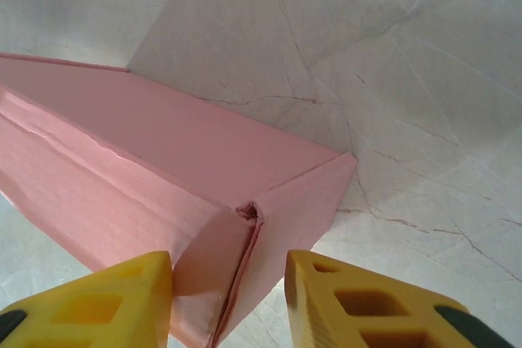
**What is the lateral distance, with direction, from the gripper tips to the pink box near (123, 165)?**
About 2.9 cm left.

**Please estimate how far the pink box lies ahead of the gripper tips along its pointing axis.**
Something like 1.8 cm.

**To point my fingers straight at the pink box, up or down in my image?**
That's a move up.

